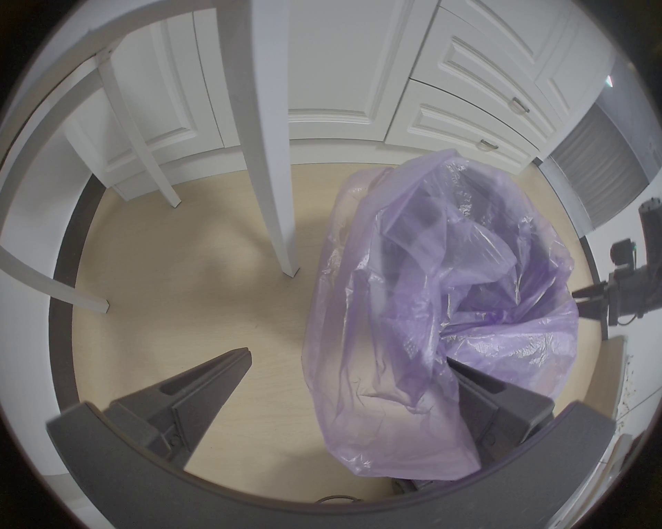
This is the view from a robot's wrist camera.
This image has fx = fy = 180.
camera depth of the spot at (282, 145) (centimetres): 11.4
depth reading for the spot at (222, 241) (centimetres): 34.2
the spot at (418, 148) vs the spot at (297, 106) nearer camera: spot at (297, 106)
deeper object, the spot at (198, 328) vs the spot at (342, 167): spot at (342, 167)
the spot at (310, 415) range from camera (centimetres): 25.1
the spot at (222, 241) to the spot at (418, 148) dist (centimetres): 58.2
